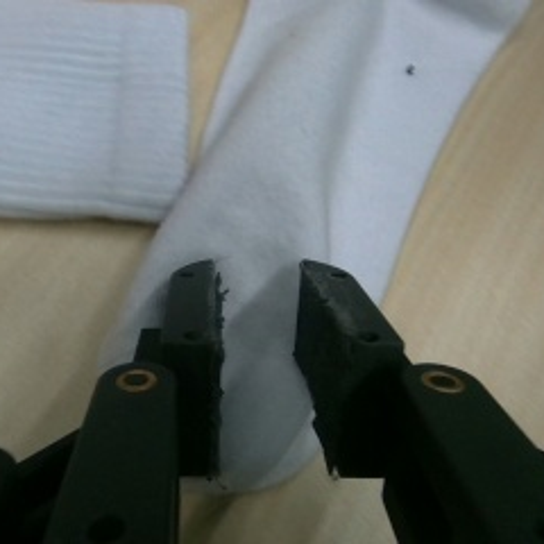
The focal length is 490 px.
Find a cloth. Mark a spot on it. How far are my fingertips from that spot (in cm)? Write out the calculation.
Where the fingertips would meet: pixel (257, 304), depth ≈ 11.4 cm
Cloth: pixel (354, 73), depth ≈ 14.9 cm
Ahead = object depth - fingertip depth = 14.9 - 11.4 = 3.5 cm
Right of the fingertips ≈ 3.3 cm
Down from the fingertips ≈ -6.8 cm
Total distance = sqrt(ahead^2 + right^2 + down^2) = sqrt(3.5^2 + 3.3^2 + (-6.8)^2) = 8.3 cm
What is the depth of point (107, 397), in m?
0.066
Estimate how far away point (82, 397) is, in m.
0.112
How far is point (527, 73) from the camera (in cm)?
16.3
